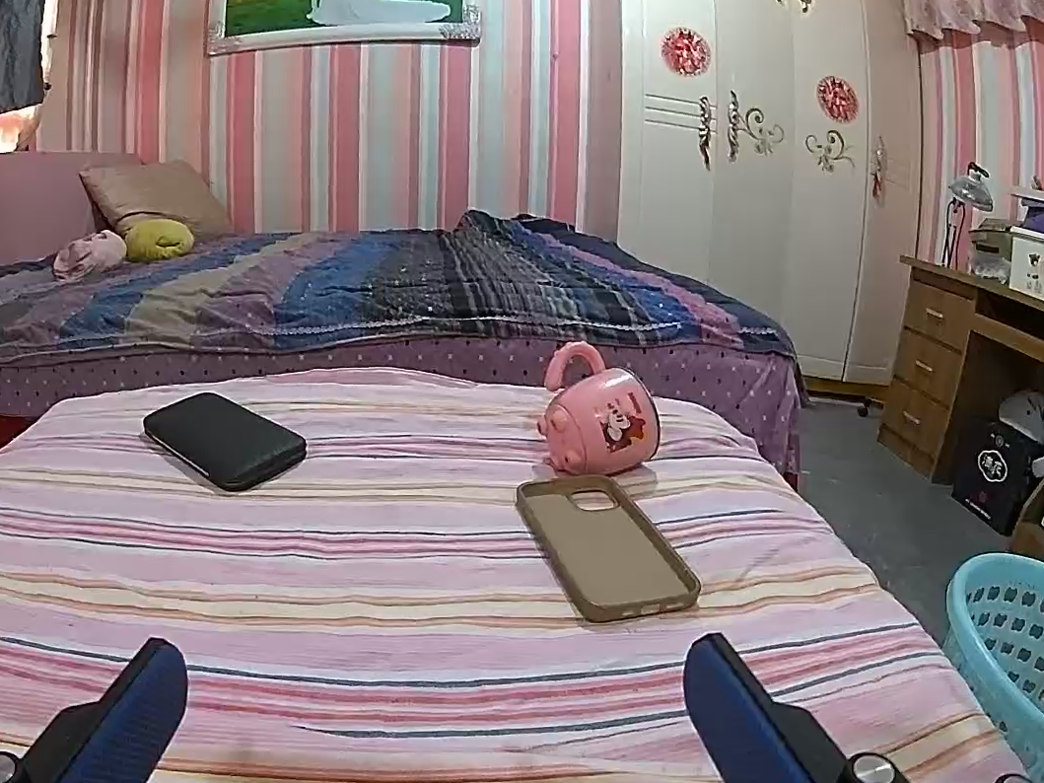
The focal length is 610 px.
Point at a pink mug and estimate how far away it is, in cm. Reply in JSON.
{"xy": [597, 416], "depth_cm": 43.0}
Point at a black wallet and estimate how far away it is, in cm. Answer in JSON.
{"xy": [223, 441], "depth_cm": 47.4}
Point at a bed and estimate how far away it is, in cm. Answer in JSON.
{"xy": [334, 300], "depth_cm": 105.8}
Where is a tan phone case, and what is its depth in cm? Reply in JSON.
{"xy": [605, 544], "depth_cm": 36.9}
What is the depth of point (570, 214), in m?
2.723
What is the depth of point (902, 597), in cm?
106.0
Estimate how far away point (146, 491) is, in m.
0.421
